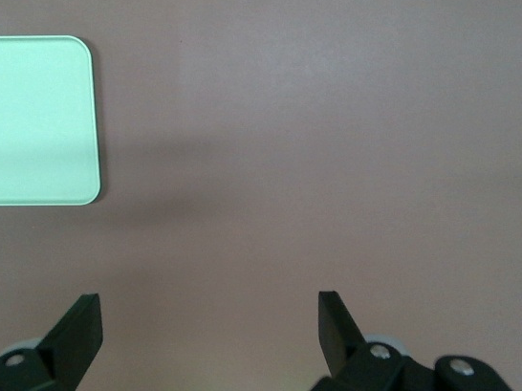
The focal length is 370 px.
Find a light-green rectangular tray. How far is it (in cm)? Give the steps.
Location: (12, 120)
Edges: (11, 36), (13, 204)
Span in the image = √((13 − 11)² + (204 − 36)²) = 168 px
Real span ≈ 26.8 cm
Depth = focal length × real span / span in the image = 370 × 26.8 / 168 = 59.0 cm
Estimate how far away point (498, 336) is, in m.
0.654
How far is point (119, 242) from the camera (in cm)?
62.4
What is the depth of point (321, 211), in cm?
61.4
